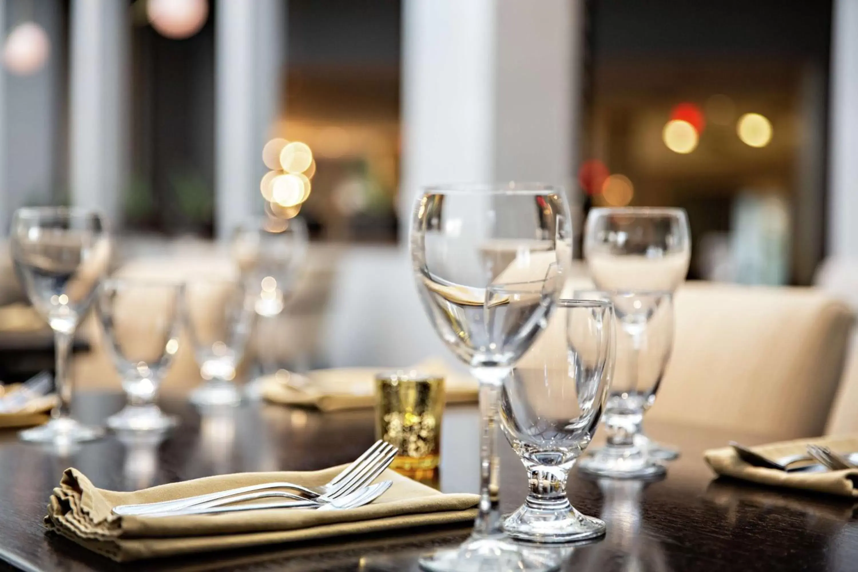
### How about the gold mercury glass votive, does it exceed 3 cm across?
Yep

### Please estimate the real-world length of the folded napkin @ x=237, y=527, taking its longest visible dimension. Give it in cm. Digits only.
22.6

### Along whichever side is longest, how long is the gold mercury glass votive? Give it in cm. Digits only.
6.7

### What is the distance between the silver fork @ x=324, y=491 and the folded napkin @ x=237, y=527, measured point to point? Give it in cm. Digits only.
9.1

